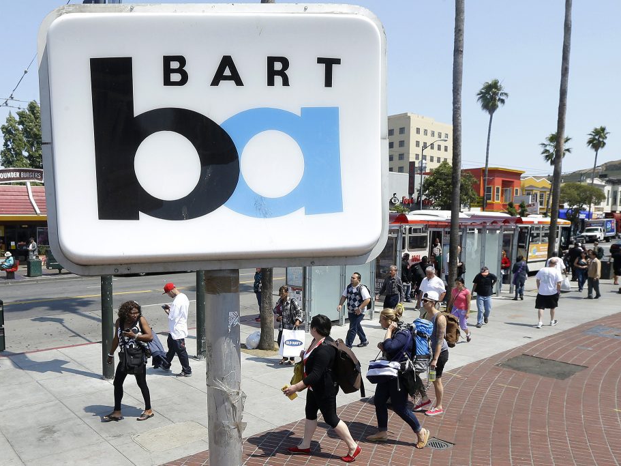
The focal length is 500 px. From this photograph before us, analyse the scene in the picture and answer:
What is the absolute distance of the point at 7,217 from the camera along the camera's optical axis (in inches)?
1113

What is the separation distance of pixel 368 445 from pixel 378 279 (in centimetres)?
1118

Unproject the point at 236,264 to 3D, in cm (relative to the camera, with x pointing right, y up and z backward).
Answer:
(-27, -11, -179)

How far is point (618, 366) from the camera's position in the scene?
9.80 meters

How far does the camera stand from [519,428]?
6767 millimetres

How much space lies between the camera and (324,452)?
19.7 feet

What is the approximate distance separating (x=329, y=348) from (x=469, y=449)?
2.39 metres

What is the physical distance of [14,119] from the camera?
4182 centimetres

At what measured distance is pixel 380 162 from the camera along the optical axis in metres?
1.81

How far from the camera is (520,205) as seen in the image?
48.8m

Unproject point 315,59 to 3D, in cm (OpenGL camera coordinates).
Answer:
(2, 62, -179)

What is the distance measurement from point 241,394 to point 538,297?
41.1 feet

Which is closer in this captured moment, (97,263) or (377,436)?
(97,263)

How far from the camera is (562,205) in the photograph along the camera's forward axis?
1950 inches

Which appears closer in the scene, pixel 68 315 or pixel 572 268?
pixel 68 315

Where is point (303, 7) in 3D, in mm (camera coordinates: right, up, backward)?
(-26, 798, -1767)

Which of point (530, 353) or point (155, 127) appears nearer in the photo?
point (155, 127)

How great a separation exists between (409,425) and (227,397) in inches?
200

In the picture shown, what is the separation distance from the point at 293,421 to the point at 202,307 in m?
3.52

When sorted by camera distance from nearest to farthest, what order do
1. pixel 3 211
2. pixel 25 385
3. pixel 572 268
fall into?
1. pixel 25 385
2. pixel 572 268
3. pixel 3 211

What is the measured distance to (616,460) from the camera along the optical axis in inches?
232

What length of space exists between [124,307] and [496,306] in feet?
42.2

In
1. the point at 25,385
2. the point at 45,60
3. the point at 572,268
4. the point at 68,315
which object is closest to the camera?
the point at 45,60
